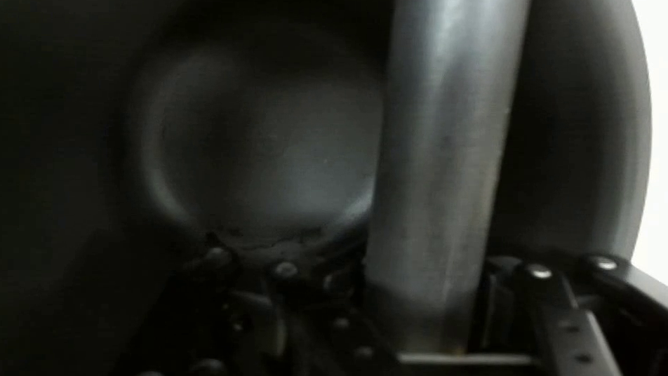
camera-to-spot at (569, 225) distance: 155 millimeters
camera-to-spot at (436, 51) distance: 105 millimeters
camera-to-spot at (464, 92) distance: 107 millimeters
camera-to-spot at (469, 51) distance: 104 millimeters
